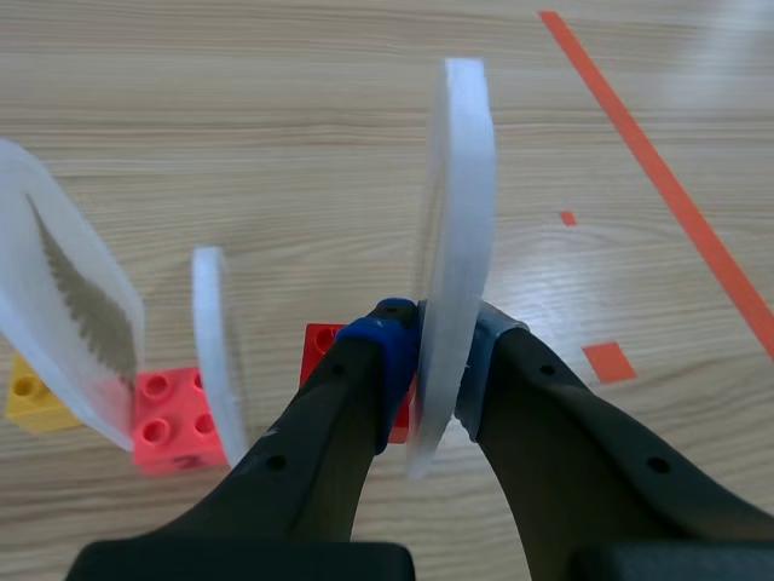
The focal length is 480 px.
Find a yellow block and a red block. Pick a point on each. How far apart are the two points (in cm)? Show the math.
Yellow block: at (35, 401), depth ~ 15.9 cm
Red block: at (163, 421), depth ~ 15.6 cm
Gap across the image ~ 4.5 cm
Depth gap = 15.9 - 15.6 = 0.3 cm
Distance = sqrt(gap across the image**2 + depth gap**2) = sqrt(4.5**2 + 0.3**2) = 4.5 cm
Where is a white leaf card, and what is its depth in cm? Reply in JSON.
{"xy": [458, 218], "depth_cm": 8.6}
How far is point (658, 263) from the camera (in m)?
0.27
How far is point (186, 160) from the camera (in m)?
0.26
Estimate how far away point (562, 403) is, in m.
0.10
